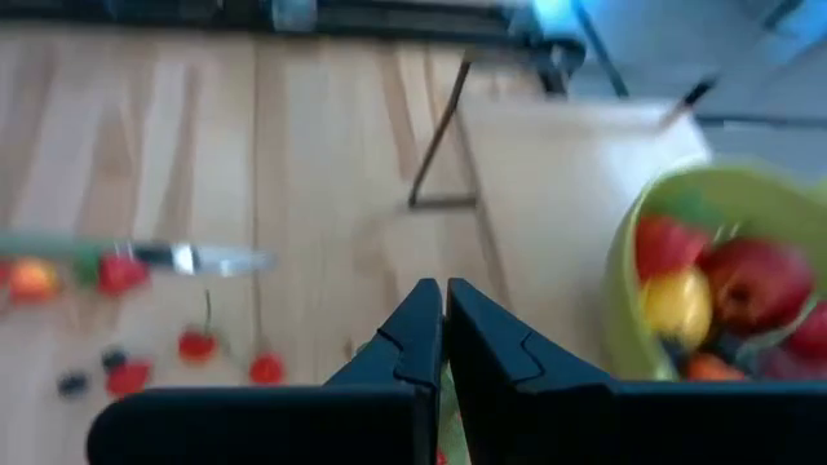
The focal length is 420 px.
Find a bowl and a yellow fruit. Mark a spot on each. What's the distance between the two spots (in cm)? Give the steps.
Bowl: pixel (751, 199), depth ≈ 21.5 cm
Yellow fruit: pixel (676, 297), depth ≈ 19.1 cm
Gap in the image plane ≈ 7.1 cm
Depth gap = 21.5 - 19.1 = 2.4 cm
Total distance = √(gap in the image plane² + depth gap²) = √(7.1² + 2.4²) = 7.5 cm
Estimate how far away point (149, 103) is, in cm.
41.1
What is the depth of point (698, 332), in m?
0.186
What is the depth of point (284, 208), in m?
0.387
